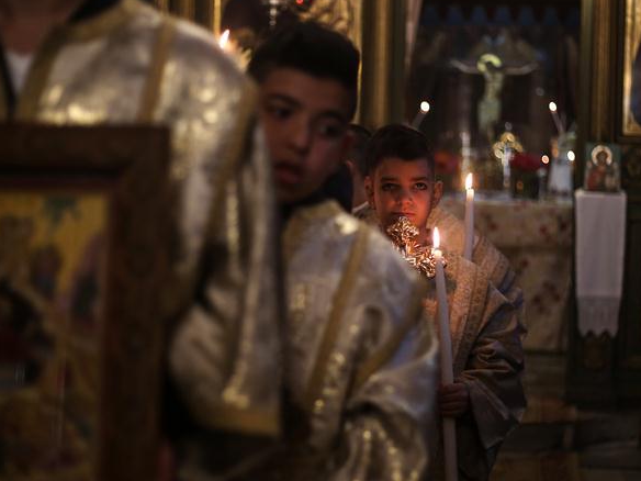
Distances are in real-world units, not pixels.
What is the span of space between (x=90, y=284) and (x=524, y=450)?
20.3 feet

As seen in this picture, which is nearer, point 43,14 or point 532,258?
point 43,14

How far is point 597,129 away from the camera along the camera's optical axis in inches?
324

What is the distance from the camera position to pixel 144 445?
145 centimetres

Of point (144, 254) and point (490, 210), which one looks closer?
point (144, 254)

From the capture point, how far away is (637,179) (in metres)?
8.20

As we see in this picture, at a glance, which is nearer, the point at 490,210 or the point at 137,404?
the point at 137,404

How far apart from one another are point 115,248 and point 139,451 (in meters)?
0.24

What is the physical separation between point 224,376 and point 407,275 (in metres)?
0.60

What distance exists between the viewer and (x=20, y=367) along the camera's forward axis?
4.94ft

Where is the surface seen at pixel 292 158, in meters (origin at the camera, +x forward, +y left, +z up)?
(1.98, 0.04, 0.13)

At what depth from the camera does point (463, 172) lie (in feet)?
34.4

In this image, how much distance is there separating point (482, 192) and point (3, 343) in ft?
29.0

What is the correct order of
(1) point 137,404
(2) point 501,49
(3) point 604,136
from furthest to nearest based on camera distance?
(2) point 501,49
(3) point 604,136
(1) point 137,404

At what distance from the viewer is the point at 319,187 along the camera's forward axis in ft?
6.94

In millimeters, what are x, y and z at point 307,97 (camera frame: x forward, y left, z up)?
(2034, 20, 231)

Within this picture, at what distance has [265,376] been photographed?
1.55 metres

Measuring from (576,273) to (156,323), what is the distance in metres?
6.78

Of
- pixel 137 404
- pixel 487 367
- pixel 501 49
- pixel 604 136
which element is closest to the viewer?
pixel 137 404

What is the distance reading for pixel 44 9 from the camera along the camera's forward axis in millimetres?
1647

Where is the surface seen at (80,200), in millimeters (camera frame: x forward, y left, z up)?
(1495, 284, 47)

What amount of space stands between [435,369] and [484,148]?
429 inches

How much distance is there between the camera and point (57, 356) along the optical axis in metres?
1.49
